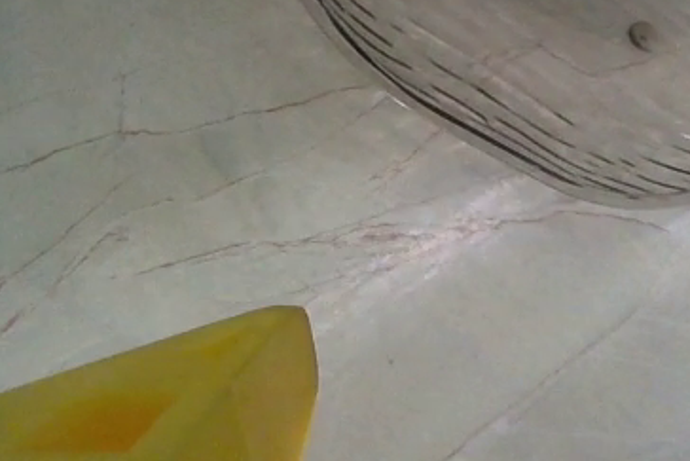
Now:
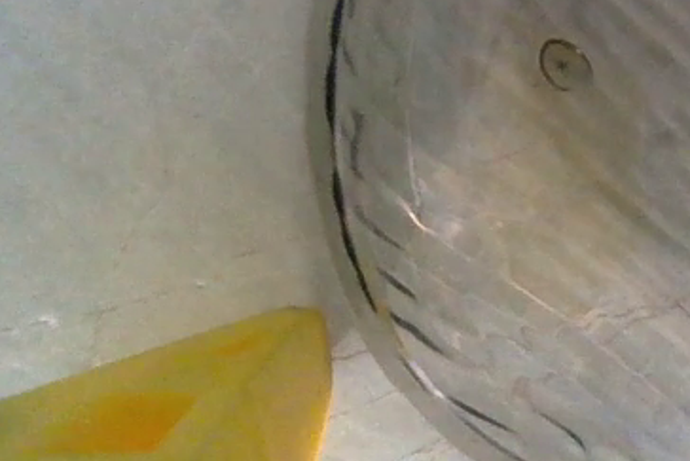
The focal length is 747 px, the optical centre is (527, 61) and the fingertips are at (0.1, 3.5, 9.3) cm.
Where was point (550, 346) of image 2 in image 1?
[458, 72]
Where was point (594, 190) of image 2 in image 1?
out of view
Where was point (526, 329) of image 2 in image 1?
[436, 58]
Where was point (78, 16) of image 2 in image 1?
out of view
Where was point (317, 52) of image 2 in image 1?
out of view
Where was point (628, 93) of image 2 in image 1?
out of view
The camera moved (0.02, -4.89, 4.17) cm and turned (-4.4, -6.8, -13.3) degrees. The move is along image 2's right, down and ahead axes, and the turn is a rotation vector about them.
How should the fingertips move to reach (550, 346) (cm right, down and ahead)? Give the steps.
Same point in image 1: (458, 72)
Lens distortion: small
Corrected for the turn = (458, 72) rotated by (4.4, 6.8, 13.3) degrees = (552, 9)
Disparity in y = 9 − 346 = -337 px
Pixels from centre = 9 − 61 = -52 px
Depth = (focal length × move down − pixels from centre × move ahead) / disparity = (747 × (-4.89) − (-52) × 4.17) / (-337) = (-3652.83 − (-216.84)) / (-337) = -3435.99 / (-337) = 10.2 cm
Right of the camera = (x − centre x) × depth / focal length = (550 − 527) × 10.2 / 747 = 0.3 cm
Down from the camera = (y − centre y) × depth / focal length = (346 − 61) × 10.2 / 747 = 3.9 cm
From the fingertips = (right, down, depth) − fingertips = (0.3, 3.9, 10.2) − (0.1, 3.5, 9.3) = (0.2, 0.4, 0.9) cm
Between the fingers? maybe
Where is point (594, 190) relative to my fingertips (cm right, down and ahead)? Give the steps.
Same point in image 1: out of view, so can't triangulate
Depth ≈ 10.0 cm
Right of the camera = (x − centre x) × depth / focal length = (594 − 527) × 10.0 / 747 = 0.9 cm
Down from the camera = (y − centre y) × depth / focal length = (190 − 61) × 10.0 / 747 = 1.7 cm
From the fingertips = (right, down, depth) − fingertips = (0.9, 1.7, 10.0) − (0.1, 3.5, 9.3) = (0.8, -1.8, 0.7) cm
Between the fingers? maybe
